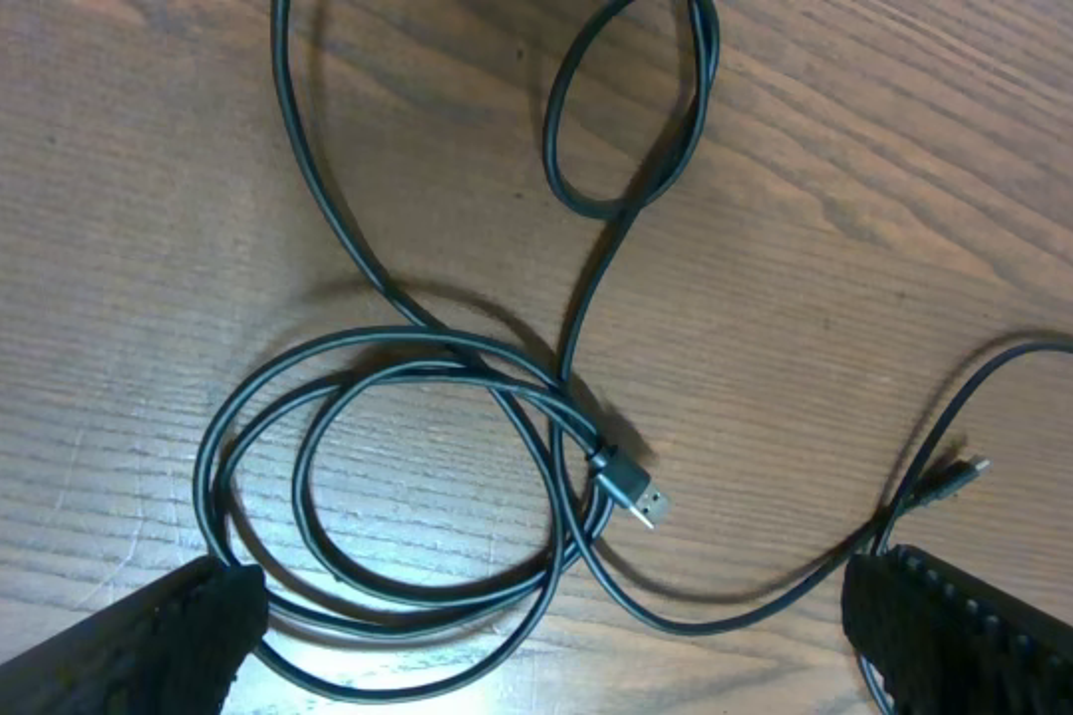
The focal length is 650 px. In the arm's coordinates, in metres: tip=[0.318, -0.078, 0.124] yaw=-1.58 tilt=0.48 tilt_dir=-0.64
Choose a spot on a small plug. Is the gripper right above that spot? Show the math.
Small plug: at (624, 479)
Going straight down, the gripper lands at: (436, 425)
Offset right in the image ≈ 0.065 m
Offset up in the image ≈ -0.019 m
Image right, in the arm's axes = (cos(yaw), sin(yaw)) = (cos(-1.58), sin(-1.58)) = (-0.009, -1.000)
Image up, in the arm's axes = (-sin(yaw), cos(yaw)) = (1.000, -0.009)
Move = offset right × image right + offset up × image up = 0.065 × (-0.009, -1.000) + (-0.019) × (1.000, -0.009) = (-0.020, -0.065) m
Goal = tip + move = (0.318, -0.078) + (-0.020, -0.065) = (0.298, -0.143) m
Distance to move = √((-0.020)² + (-0.065)²) = 0.068 m
Lined up (within 0.02 m)? 0.068 ≥ 0.02, so no
